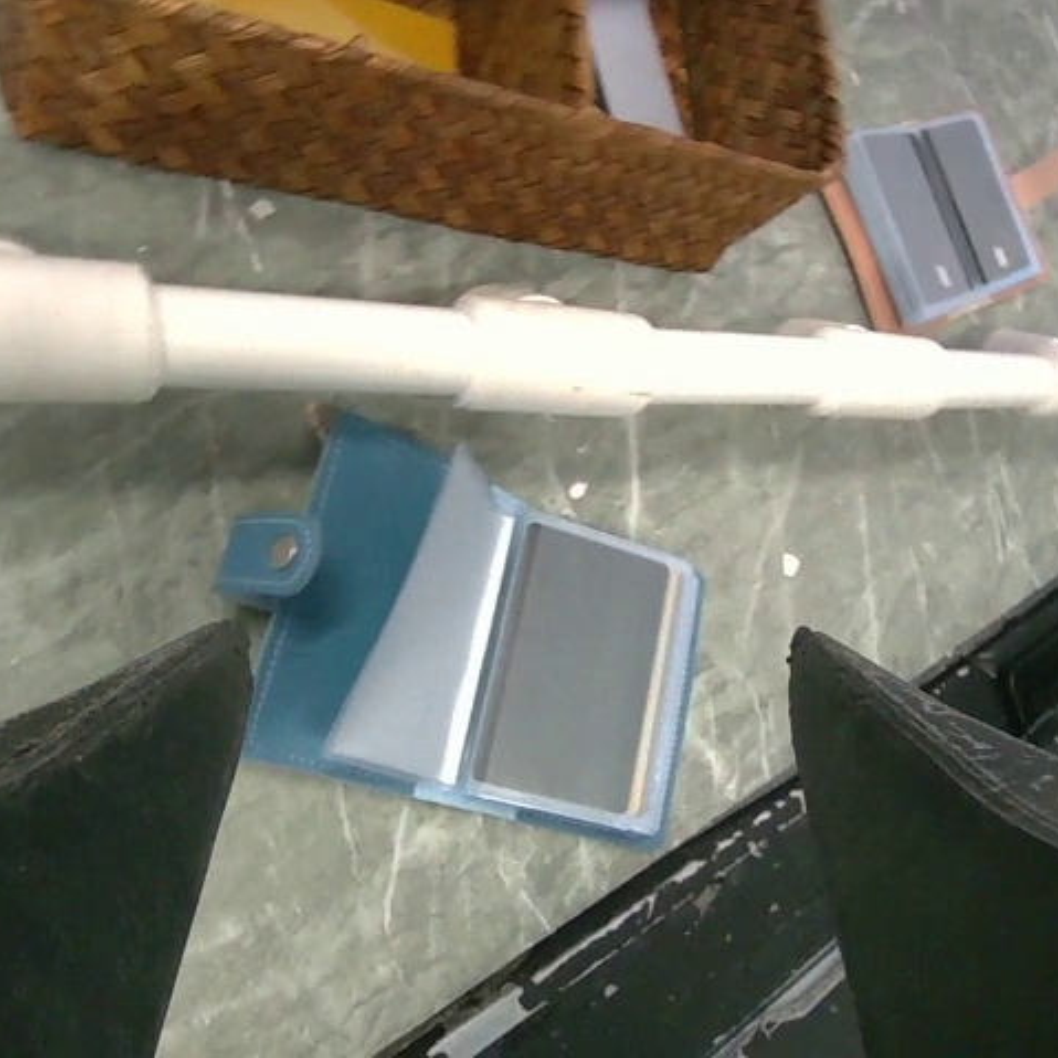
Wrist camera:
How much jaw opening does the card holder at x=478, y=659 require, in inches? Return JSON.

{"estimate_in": 4.0}

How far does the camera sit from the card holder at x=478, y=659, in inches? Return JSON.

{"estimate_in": 12.0}

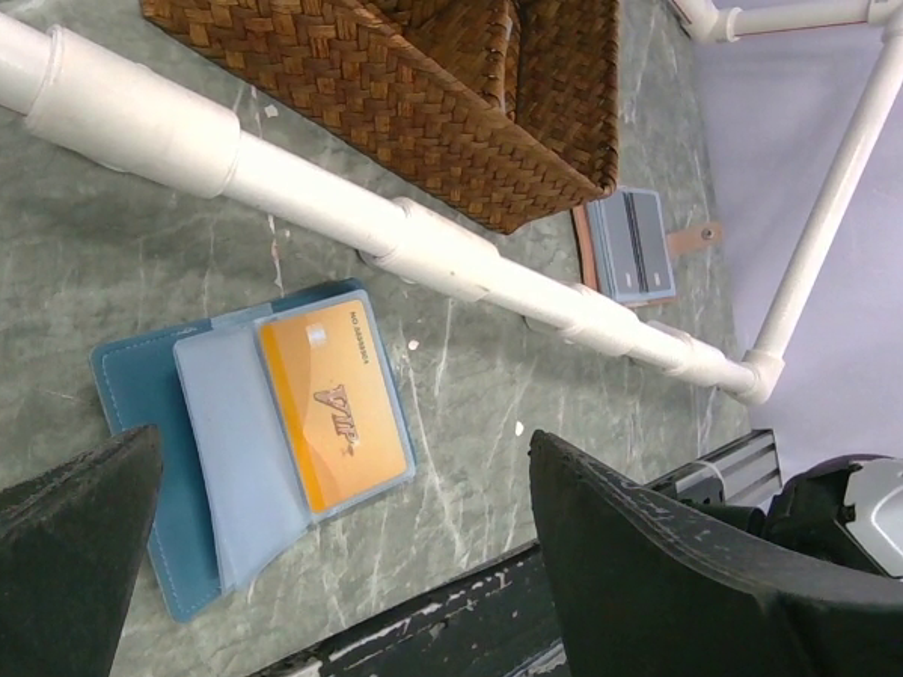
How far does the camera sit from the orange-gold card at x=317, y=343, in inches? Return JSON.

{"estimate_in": 11.5}

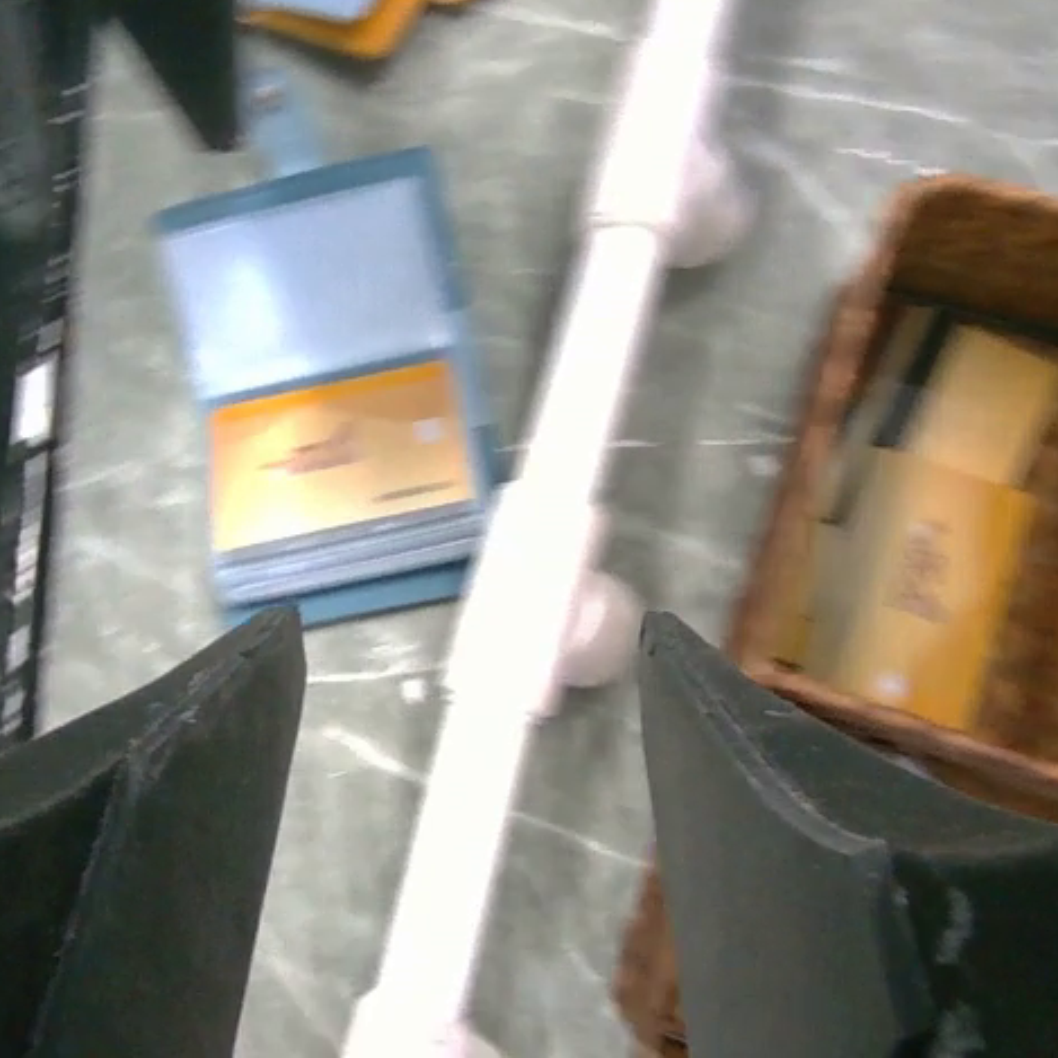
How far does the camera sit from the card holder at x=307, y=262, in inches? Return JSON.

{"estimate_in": 13.1}

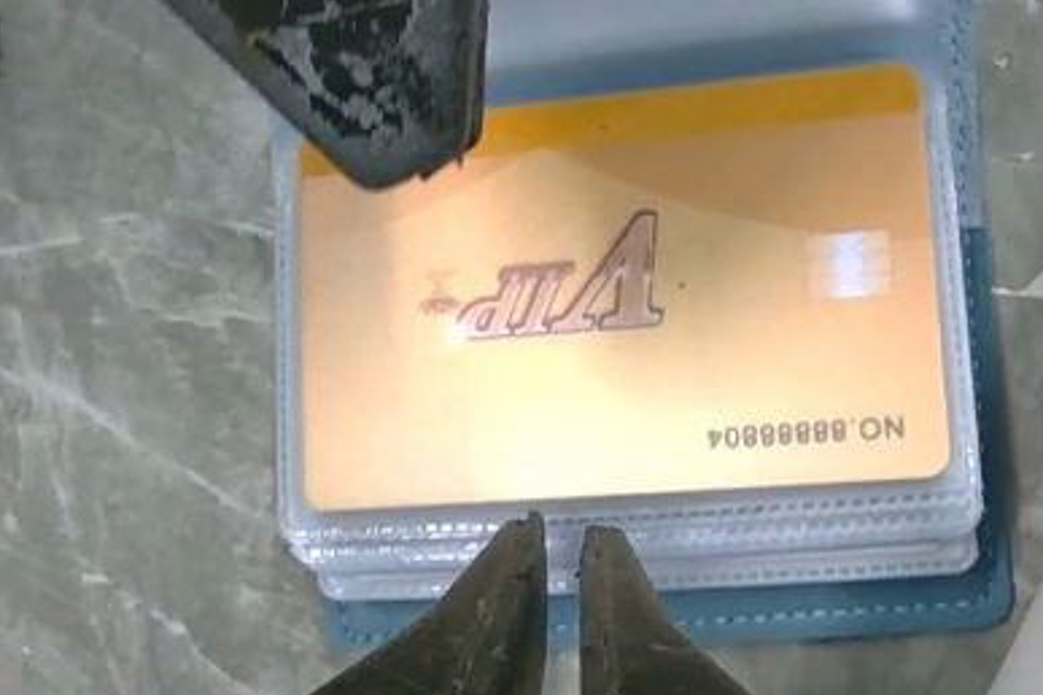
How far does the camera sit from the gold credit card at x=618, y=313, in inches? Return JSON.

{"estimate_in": 6.1}

